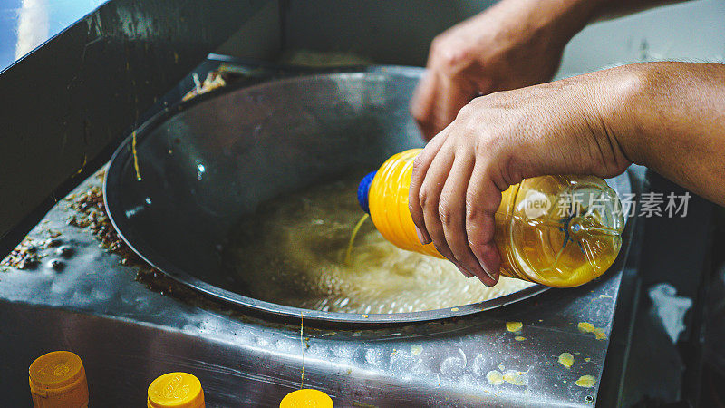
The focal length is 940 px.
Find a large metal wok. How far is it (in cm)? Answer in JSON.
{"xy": [256, 169], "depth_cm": 108.9}
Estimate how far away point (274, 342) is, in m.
0.748
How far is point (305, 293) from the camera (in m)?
0.942
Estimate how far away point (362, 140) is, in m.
1.149
